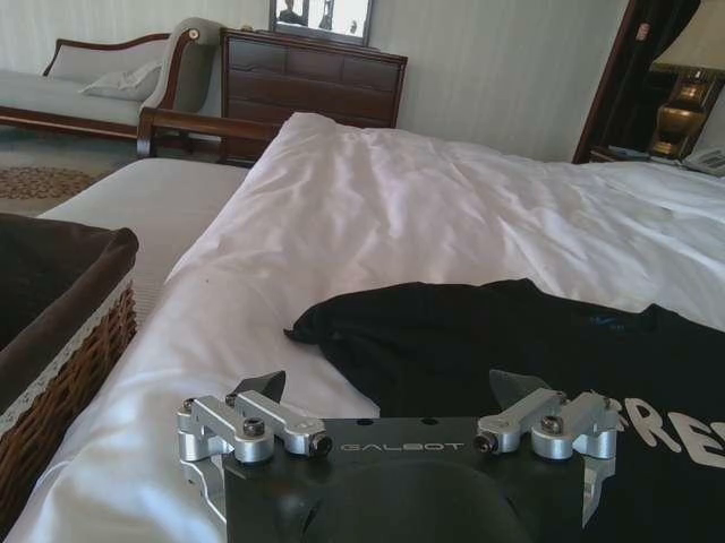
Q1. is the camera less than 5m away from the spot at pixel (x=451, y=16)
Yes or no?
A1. Yes

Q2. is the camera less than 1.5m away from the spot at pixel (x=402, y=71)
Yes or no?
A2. No

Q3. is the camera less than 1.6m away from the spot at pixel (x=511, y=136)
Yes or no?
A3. No

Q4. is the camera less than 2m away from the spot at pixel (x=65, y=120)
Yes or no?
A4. No

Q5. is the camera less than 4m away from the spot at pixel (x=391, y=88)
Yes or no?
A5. Yes

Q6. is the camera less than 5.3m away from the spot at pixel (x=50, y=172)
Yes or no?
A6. Yes

